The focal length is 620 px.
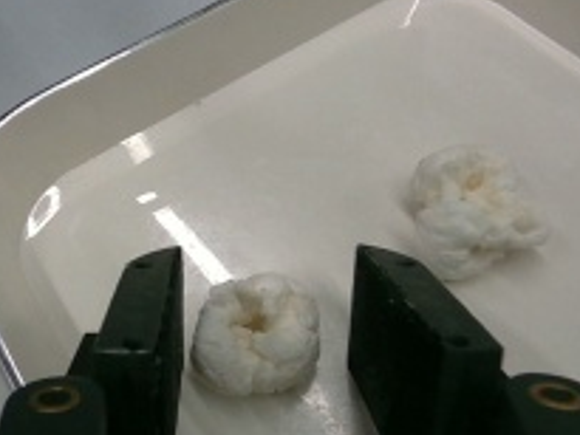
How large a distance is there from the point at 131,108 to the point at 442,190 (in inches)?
2.76

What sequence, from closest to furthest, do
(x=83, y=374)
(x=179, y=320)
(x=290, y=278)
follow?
1. (x=83, y=374)
2. (x=179, y=320)
3. (x=290, y=278)

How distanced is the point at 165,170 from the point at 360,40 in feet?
0.202

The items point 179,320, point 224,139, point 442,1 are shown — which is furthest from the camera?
point 442,1

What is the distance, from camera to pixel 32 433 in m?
0.056

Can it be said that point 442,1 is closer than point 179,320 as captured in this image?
No

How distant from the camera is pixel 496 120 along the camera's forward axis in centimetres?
14.6

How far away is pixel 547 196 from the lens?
13.4cm

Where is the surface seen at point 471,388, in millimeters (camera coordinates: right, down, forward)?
(20, 19, 69)

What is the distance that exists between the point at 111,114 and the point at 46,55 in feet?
0.133

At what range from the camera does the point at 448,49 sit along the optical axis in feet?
0.522

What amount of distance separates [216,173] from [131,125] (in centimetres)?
2.3

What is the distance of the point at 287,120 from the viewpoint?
146 millimetres

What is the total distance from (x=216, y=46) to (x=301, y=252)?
0.055 meters

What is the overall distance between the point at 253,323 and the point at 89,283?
0.038m

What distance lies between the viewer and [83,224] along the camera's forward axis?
5.08 inches

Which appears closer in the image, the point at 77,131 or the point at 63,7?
the point at 77,131

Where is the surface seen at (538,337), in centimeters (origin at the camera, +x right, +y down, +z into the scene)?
(4.4, 2.2, 11.6)

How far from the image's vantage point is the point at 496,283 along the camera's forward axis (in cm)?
12.2

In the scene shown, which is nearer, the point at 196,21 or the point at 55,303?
the point at 55,303

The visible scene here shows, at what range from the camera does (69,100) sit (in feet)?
0.424

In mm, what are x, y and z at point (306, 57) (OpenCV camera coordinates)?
(4, -40, 158)

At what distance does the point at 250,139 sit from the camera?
0.143 meters
